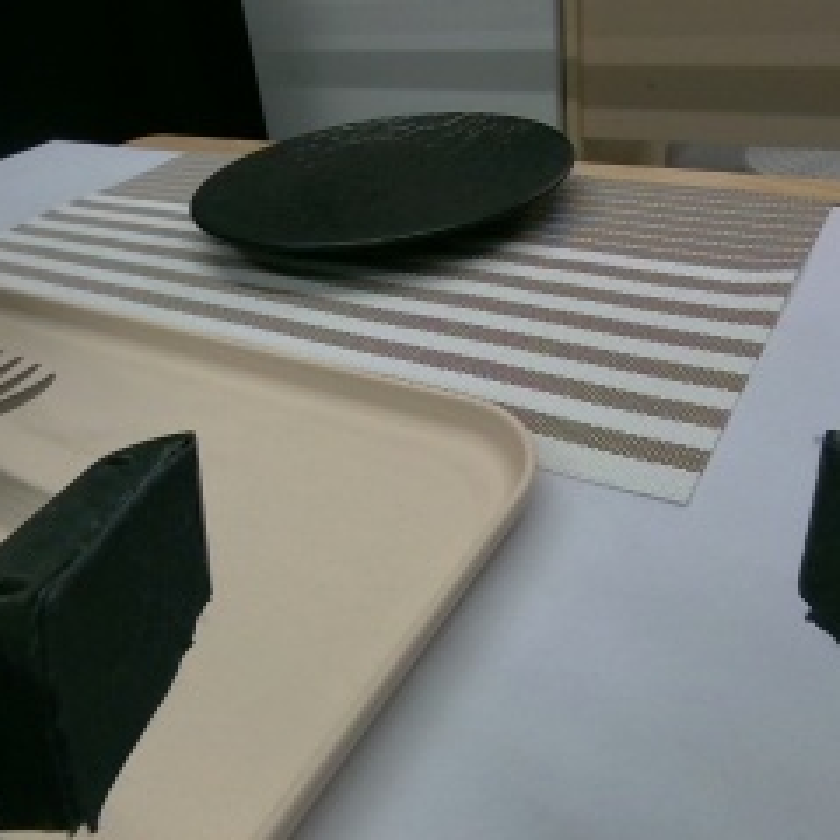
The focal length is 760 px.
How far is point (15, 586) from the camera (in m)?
0.065
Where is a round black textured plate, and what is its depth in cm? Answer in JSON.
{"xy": [383, 183], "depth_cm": 43.7}
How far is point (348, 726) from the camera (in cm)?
15.5
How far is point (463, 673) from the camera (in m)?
0.177
